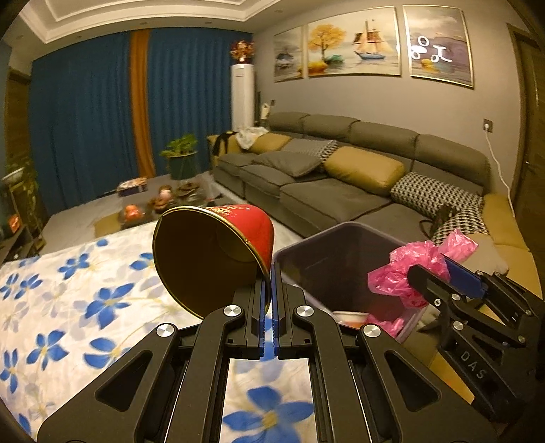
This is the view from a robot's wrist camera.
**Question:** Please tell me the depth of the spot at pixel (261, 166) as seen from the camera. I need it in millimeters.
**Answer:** roughly 1988 millimeters

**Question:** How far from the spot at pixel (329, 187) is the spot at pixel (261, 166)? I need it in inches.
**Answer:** roughly 28.8 inches

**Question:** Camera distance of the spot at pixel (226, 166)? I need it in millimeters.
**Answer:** roughly 2320 millimeters

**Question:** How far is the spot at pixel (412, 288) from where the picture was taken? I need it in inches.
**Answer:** roughly 5.4 inches

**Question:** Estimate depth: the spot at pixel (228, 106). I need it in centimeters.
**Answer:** roughly 308.6 centimeters

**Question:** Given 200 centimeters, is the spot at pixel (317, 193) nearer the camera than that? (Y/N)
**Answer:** Y

